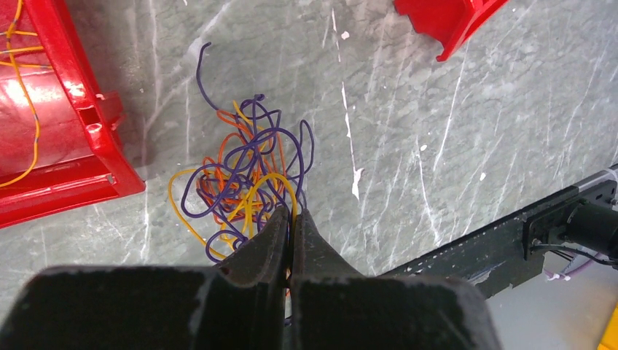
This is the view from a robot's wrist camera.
distance camera to point (594, 315) (m) = 0.625
measured depth of point (591, 214) (m) = 0.436
depth offset point (396, 146) relative to point (69, 177) (m) = 0.133
point (396, 146) ↔ point (594, 315) distance (m) = 0.652
